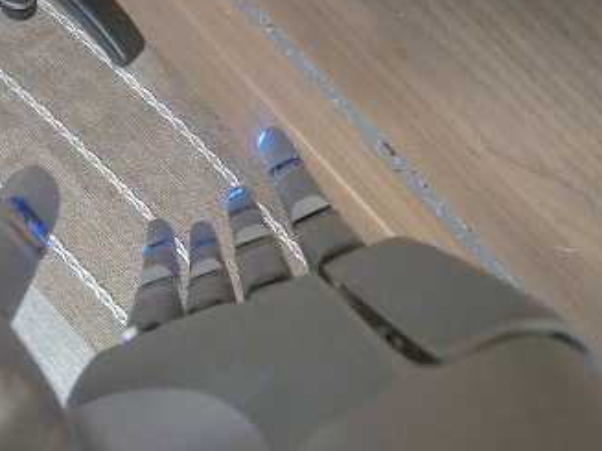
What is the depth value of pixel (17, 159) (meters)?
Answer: 0.443 metres.
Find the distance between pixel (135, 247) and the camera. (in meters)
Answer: 0.471 metres.
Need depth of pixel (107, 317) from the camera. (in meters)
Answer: 0.458 metres.
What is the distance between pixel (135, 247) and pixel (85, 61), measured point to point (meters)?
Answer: 0.234 metres.
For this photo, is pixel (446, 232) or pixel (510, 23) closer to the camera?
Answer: Pixel (510, 23).
